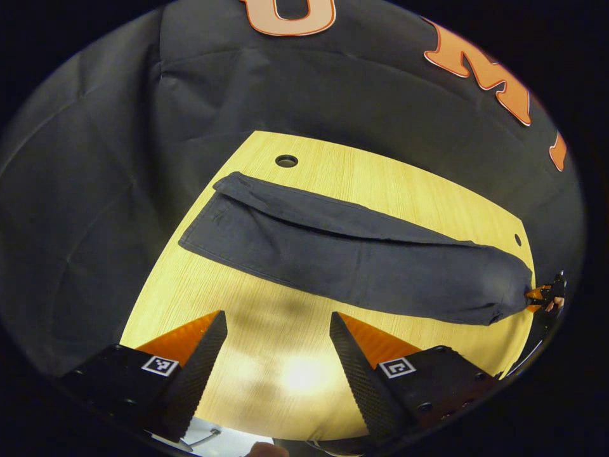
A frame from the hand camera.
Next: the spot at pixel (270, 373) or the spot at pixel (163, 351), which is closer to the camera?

Looks like the spot at pixel (163, 351).

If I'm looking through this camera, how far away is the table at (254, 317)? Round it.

It's roughly 8 in from the lens.

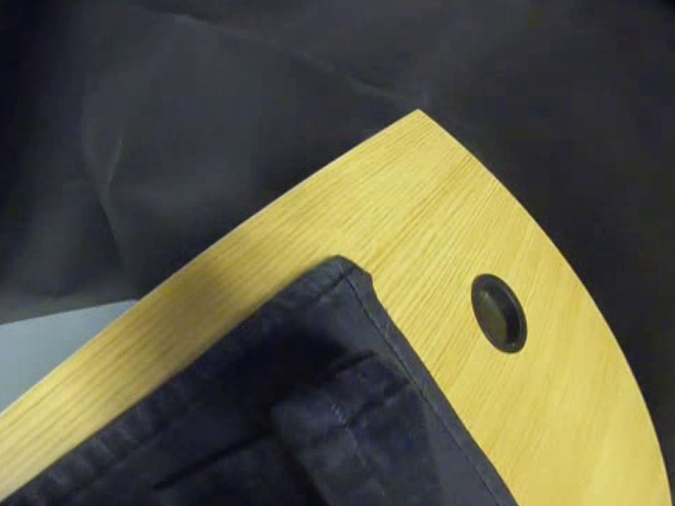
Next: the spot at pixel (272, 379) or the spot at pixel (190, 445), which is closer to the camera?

Looks like the spot at pixel (190, 445).

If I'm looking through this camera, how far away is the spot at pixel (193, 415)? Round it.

It's roughly 6 in from the lens.

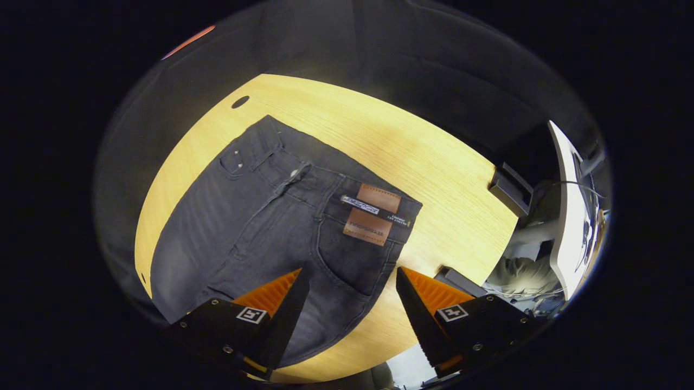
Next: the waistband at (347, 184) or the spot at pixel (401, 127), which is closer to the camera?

Looks like the waistband at (347, 184).

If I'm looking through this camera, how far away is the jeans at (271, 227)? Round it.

It's roughly 7 in from the lens.

